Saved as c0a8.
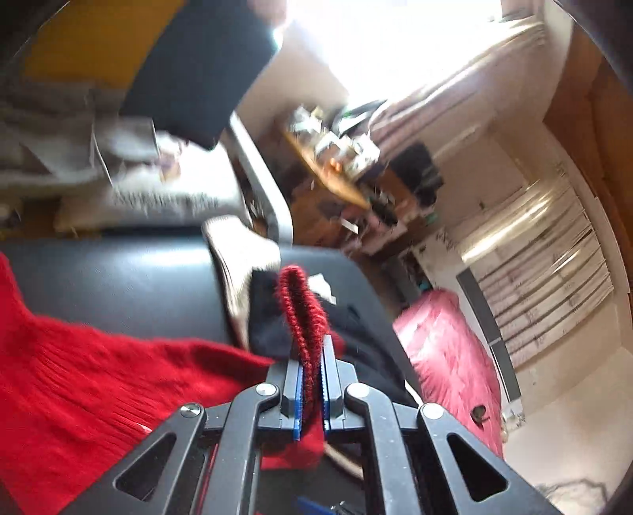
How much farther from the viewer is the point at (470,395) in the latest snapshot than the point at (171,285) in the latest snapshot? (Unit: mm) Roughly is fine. 761 mm
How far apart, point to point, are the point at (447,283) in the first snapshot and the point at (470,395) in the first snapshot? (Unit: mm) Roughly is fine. 1654 mm
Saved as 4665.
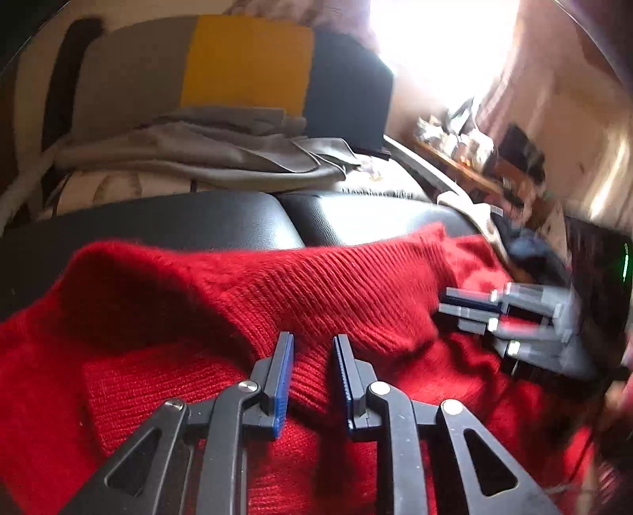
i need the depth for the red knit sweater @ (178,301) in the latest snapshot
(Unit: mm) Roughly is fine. 102 mm
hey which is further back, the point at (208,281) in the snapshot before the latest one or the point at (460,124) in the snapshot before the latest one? the point at (460,124) in the snapshot before the latest one
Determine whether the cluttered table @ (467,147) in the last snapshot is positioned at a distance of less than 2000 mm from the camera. yes
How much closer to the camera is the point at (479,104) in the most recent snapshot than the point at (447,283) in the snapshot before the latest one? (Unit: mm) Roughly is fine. 1474 mm
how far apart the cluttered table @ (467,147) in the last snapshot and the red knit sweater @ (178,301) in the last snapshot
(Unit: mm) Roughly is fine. 1478 mm
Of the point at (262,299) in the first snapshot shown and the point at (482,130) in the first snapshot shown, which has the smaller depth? the point at (262,299) in the first snapshot shown
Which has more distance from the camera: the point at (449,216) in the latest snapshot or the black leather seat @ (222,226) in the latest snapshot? the point at (449,216) in the latest snapshot
